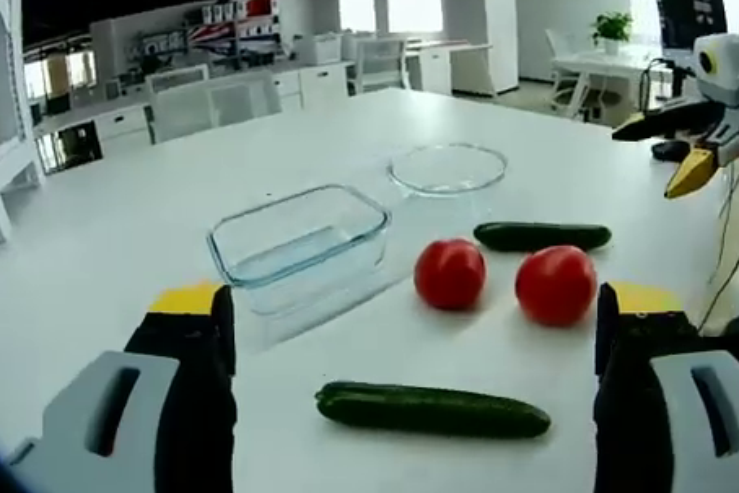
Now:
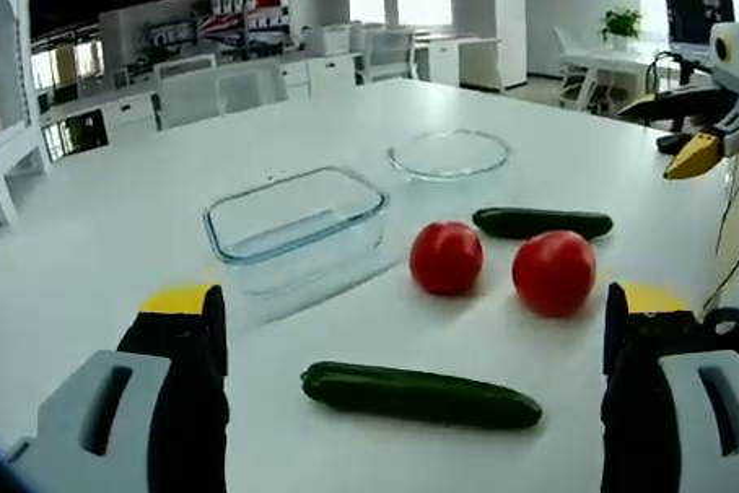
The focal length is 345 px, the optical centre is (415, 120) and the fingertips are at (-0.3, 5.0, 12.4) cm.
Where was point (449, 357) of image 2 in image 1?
[456, 371]
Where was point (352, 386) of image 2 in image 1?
[364, 404]
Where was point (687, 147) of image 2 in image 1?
[685, 163]
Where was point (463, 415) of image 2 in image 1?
[471, 428]
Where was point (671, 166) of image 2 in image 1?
[671, 185]
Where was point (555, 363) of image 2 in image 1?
[560, 374]
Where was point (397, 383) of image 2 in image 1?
[407, 399]
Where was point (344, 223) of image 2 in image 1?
[347, 243]
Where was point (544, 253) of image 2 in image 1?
[547, 267]
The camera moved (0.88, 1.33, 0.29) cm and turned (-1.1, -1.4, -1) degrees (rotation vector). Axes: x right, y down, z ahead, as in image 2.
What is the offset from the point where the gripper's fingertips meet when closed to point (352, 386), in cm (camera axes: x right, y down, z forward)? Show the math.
Same point in image 1: (364, 404)
Lens distortion: large, but it has little effect on this depth
Without the rotation = (364, 404) rotated by (1.1, 1.4, 1) degrees = (369, 391)
Disparity in x = 369 - 352 = 17 px
Pixels from centre = 369 - 415 = -46 px
Depth = (focal length * move right - pixels from centre * move ahead) / disparity = (345 * 0.88 - (-46) * 0.29) / 17 = (303.6 - (-13.34)) / 17 = 316.94 / 17 = 18.6 cm
Right of the camera ~ -4.4 cm
Down from the camera ~ 18.6 cm
From the fingertips = (right, down, depth) - fingertips = (-4.4, 18.6, 18.6) - (-0.3, 5.0, 12.4) = (-4.1, 13.6, 6.2) cm
Would the fingertips close on that exact spot? no
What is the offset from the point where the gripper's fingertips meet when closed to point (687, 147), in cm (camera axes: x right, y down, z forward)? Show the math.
Same point in image 1: (685, 163)
Lens distortion: too large to triangulate
Depth by eye ~ 21.5 cm
Right of the camera ~ 22.1 cm
Down from the camera ~ 2.1 cm
From the fingertips = (right, down, depth) - fingertips = (22.1, 2.1, 21.5) - (-0.3, 5.0, 12.4) = (22.4, -2.9, 9.1) cm
Would the fingertips close on that exact spot? no
